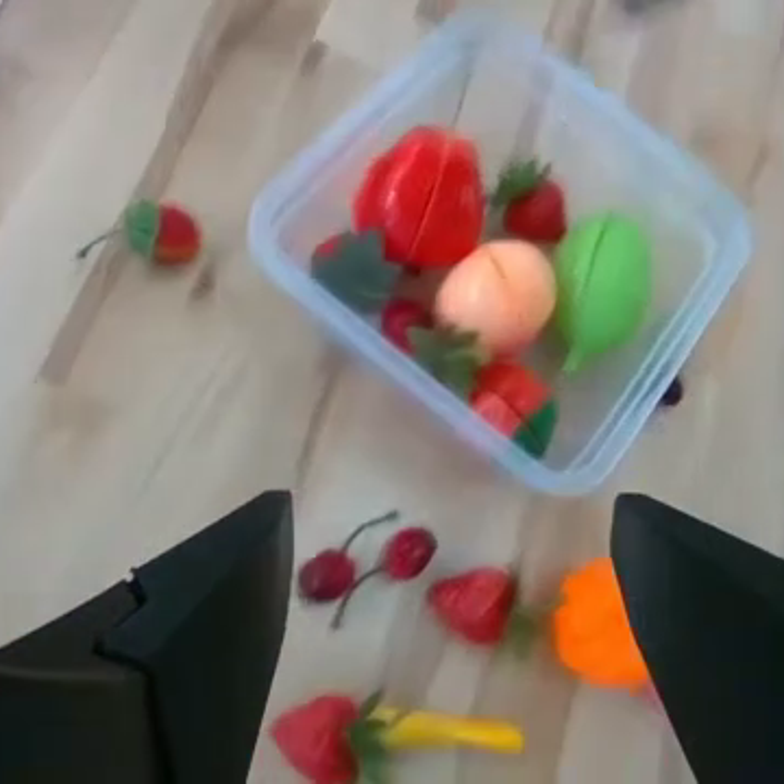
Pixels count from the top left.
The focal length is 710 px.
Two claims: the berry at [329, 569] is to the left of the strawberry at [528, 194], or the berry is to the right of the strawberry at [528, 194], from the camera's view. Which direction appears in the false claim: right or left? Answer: right
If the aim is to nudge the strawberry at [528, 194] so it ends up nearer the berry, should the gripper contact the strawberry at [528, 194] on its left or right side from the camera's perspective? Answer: right
